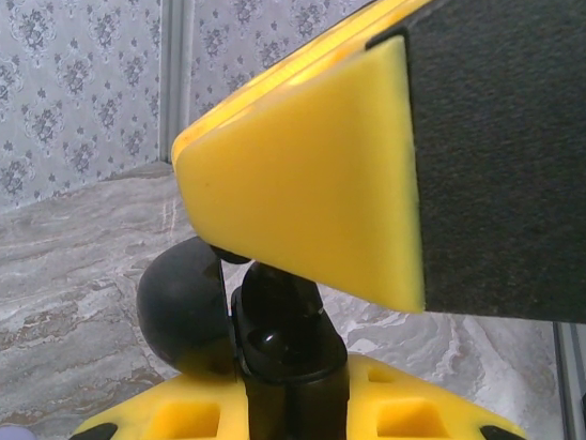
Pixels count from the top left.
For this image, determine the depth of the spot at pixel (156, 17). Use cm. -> 72.8 centimetres.
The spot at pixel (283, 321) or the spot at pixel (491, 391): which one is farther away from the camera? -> The spot at pixel (491, 391).
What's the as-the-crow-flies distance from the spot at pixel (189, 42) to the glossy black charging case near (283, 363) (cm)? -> 79.5 centimetres.
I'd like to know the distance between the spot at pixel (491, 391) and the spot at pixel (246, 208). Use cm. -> 46.0 centimetres.
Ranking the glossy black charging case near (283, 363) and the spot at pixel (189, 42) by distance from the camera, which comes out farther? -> The spot at pixel (189, 42).
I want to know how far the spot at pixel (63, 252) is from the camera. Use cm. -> 51.3 centimetres.
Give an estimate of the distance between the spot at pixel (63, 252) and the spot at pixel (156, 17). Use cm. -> 44.9 centimetres.
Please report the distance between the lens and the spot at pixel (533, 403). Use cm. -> 42.5 centimetres.
